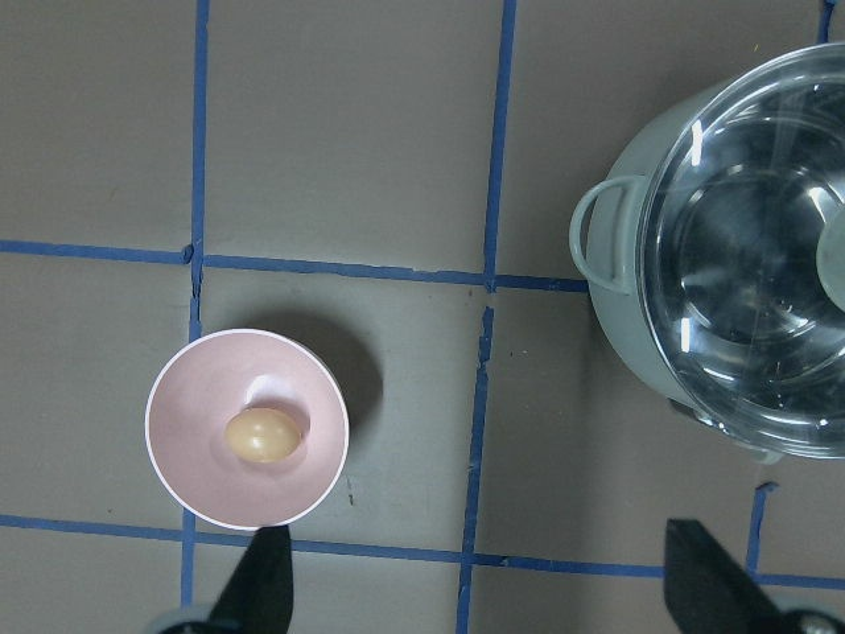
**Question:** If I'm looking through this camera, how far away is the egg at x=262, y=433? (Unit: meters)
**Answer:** I'd estimate 0.477 m.

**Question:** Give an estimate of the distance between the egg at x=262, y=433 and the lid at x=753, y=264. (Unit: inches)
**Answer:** Just about 15.4 in.

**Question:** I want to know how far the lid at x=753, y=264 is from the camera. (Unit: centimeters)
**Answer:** Roughly 44.8 cm from the viewpoint.

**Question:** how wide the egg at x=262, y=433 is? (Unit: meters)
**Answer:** Around 0.060 m, I'd say.

